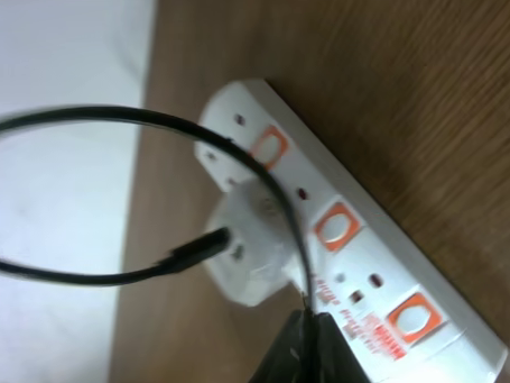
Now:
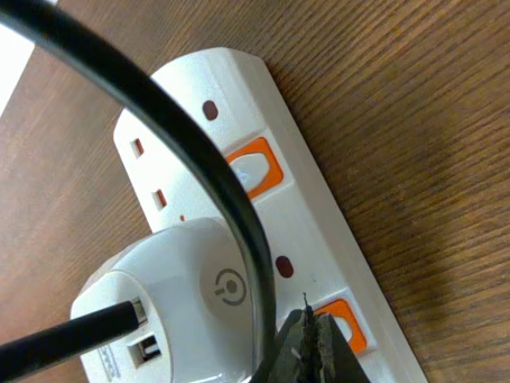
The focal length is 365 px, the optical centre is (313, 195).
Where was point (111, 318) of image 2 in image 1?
[216, 235]
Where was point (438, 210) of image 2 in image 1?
[382, 133]
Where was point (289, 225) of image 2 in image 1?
[298, 170]
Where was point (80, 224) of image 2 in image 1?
[197, 225]
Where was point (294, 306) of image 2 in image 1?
[314, 215]
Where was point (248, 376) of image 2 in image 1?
[290, 252]
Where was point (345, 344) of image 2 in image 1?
on the gripper
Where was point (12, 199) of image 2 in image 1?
[154, 225]
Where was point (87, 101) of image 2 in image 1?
[178, 142]
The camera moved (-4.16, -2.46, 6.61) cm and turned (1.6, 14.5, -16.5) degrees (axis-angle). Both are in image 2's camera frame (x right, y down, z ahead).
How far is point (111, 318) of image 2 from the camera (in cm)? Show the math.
Match in image 1: (216, 235)
Lens distortion: small
With the camera's turn undone = (216, 235) rotated by (-1.6, -14.5, 16.5) degrees = (98, 203)
Disparity in y = 203 - 318 = -115 px
Pixels from centre = 203 - 195 = 8 px
Depth = (focal length · move down - pixels from centre · move ahead) / disparity = (365 · (-2.46) - 8 · 6.61) / (-115) = (-897.9 - 52.88) / (-115) = -950.78 / (-115) = 8.3 cm
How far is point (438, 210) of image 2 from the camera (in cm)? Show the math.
Match in image 1: (382, 133)
Lens distortion: small
With the camera's turn undone = (382, 133) rotated by (-1.6, -14.5, 16.5) degrees = (303, 153)
Disparity in x = 303 - 438 = -135 px
Pixels from centre = 303 - 313 = -10 px
Depth = (focal length · move right - pixels from centre · move ahead) / disparity = (365 · (-4.16) - (-10) · 6.61) / (-135) = (-1518.4 - (-66.1)) / (-135) = -1452.3 / (-135) = 10.8 cm
